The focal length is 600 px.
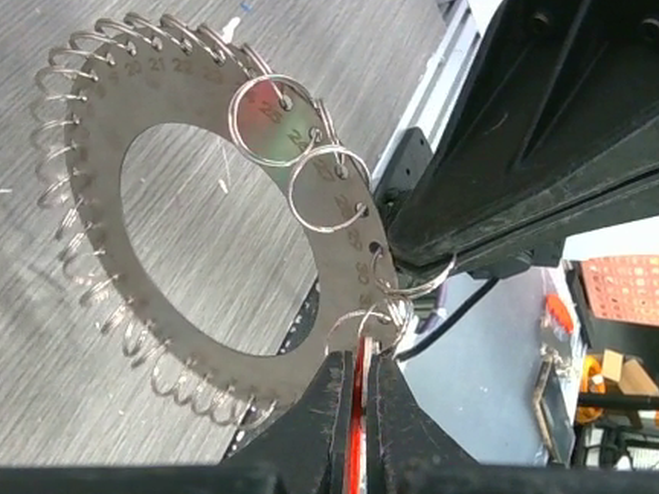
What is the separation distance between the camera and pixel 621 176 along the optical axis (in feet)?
0.440

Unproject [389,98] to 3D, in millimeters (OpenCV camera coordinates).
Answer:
(51, -124, 512)

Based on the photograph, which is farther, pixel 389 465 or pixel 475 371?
pixel 475 371

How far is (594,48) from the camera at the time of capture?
0.150 meters

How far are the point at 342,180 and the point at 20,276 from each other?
6.65 inches

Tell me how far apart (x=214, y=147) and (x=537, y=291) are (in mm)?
553

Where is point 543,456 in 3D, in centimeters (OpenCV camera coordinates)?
(28.4, 27.7, 75.7)

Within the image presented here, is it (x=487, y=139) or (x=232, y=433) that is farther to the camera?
(x=232, y=433)

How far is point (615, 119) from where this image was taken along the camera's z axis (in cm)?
13.8

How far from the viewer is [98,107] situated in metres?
0.199

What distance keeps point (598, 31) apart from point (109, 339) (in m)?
0.241

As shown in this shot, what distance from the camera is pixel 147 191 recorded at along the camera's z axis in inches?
12.30

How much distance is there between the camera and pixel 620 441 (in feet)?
12.241

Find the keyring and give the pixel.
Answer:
(98, 186)

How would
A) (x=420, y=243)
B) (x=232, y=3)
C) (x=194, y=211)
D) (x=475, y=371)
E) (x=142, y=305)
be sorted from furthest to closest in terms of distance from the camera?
(x=475, y=371), (x=232, y=3), (x=194, y=211), (x=142, y=305), (x=420, y=243)

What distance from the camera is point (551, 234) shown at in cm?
14.8

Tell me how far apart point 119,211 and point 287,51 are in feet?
0.738

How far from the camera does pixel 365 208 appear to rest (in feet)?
0.516
